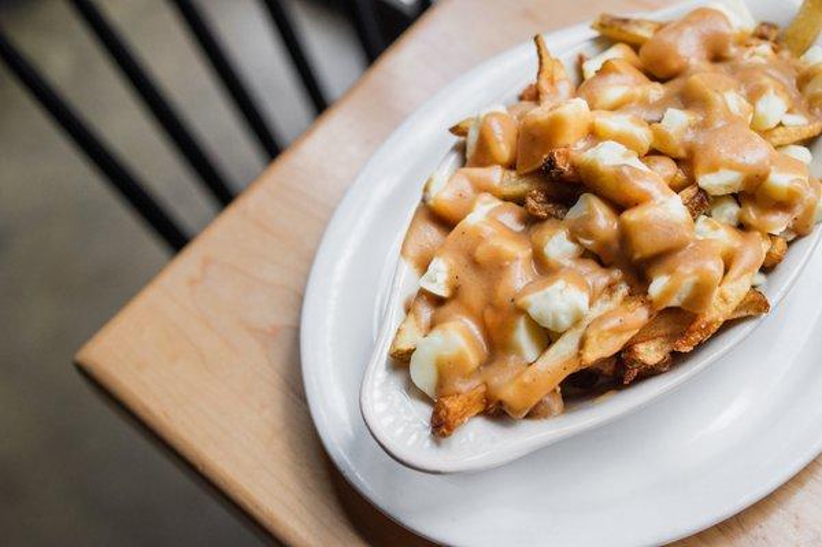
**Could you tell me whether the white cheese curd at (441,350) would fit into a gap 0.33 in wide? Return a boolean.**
False

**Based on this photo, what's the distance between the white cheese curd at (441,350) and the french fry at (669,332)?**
It comes to 3.5 in.

